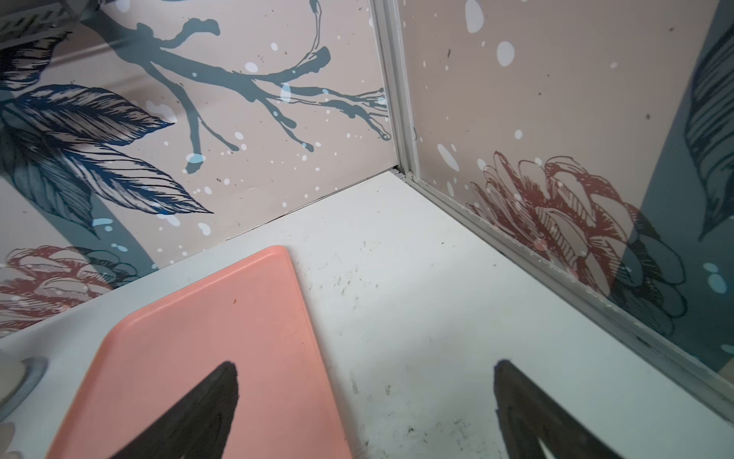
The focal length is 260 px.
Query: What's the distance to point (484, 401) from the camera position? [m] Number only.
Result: 0.208
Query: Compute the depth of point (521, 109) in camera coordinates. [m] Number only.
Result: 0.289
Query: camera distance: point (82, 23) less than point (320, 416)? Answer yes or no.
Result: No.
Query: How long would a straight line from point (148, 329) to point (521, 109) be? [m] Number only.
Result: 0.553
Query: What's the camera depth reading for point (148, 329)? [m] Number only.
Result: 0.364
